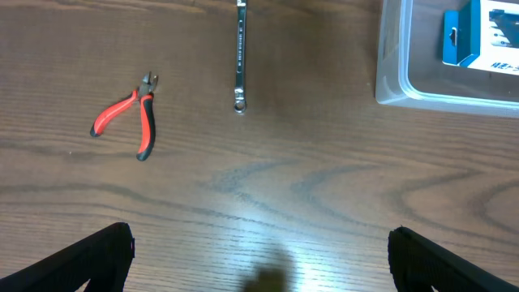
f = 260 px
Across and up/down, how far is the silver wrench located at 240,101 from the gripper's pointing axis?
left by 26 millimetres / down by 22 millimetres
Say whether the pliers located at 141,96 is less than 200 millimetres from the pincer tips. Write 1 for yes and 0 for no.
0
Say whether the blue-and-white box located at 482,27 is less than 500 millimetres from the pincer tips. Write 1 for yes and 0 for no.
1
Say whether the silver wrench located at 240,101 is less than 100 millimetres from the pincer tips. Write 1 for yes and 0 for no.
0
